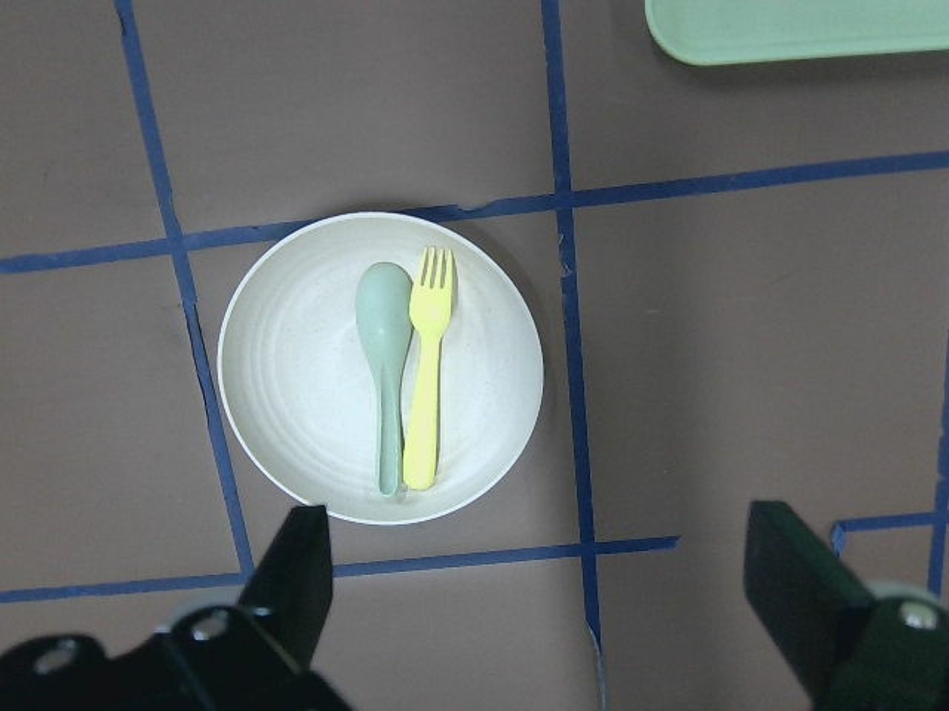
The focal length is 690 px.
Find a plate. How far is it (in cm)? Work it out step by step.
Location: (298, 396)
Edges: (218, 368), (541, 368)
Size in the image = 541 − 218 = 323 px
True size ≈ 19.8 cm
Depth = focal length × true size / size in the image = 690 × 19.8 / 323 = 42.3 cm
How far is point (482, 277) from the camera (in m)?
0.421
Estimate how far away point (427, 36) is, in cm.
39.6
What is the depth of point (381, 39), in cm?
39.7
